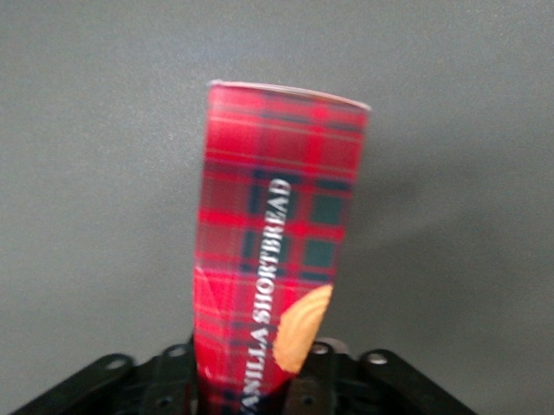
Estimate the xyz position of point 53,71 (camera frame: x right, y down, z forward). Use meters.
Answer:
(-0.121, -0.075, 0.178)

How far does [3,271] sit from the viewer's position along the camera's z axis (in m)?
0.200

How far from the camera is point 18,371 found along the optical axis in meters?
0.212

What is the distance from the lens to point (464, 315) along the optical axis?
0.197 m

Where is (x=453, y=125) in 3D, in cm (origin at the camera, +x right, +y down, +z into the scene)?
(9.2, -4.6, 17.7)

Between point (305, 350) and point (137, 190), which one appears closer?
point (305, 350)

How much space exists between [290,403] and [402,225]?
0.429 ft

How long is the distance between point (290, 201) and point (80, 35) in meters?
0.163

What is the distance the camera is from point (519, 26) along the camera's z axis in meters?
0.167

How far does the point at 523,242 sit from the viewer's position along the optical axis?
187 mm

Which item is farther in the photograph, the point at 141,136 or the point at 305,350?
the point at 141,136

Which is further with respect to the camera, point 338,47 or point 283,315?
point 338,47

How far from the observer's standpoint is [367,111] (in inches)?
6.94

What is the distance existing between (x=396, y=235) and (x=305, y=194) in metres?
0.117

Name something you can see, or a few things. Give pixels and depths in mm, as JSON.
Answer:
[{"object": "carton", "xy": [277, 251], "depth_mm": 91}]

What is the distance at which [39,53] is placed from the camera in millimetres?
176

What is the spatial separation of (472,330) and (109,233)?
0.221 metres

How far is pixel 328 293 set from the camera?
9.5 cm
